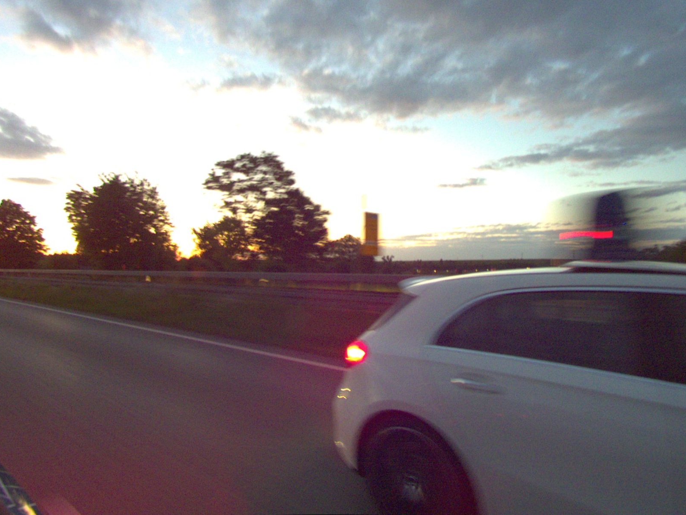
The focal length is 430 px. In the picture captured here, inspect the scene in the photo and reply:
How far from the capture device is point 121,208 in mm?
43268

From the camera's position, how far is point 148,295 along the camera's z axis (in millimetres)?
13715

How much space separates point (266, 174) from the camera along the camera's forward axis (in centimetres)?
3104

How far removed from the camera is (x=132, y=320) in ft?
35.9

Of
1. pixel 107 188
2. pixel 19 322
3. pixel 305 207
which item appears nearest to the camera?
pixel 19 322

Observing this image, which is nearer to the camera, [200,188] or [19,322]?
[19,322]

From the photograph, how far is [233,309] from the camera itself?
1080 centimetres

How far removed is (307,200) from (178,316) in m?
21.0

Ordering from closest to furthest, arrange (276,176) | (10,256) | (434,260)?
(434,260)
(276,176)
(10,256)

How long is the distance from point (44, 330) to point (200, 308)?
379 cm

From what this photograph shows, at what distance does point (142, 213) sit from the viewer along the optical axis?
4331 centimetres

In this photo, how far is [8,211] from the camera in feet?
249

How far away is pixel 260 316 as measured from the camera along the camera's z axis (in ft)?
33.3

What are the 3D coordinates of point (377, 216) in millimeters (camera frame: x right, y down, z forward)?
(2073, -2335, 25529)

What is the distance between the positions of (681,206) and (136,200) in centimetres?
4394

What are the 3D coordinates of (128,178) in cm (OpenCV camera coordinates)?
(-2234, -798, 4384)

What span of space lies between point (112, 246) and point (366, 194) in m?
29.7

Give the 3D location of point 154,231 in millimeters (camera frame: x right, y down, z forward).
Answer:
(-19139, -2587, 42746)

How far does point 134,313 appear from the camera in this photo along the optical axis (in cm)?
1150

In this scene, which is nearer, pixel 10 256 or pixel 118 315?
pixel 118 315

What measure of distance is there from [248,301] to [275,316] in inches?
35.0

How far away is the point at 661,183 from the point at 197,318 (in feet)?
41.1

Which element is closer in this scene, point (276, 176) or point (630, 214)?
point (630, 214)
